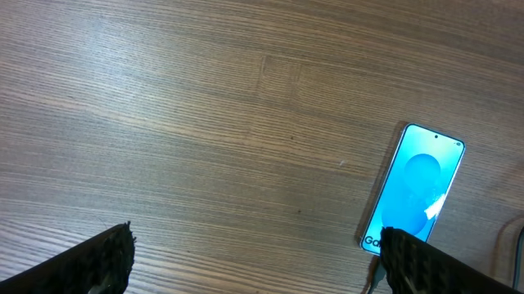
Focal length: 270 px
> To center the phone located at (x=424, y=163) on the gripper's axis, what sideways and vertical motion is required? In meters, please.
Shift 0.173 m right and 0.067 m down.
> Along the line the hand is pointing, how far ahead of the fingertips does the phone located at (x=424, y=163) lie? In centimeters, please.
Still 17.5 cm.
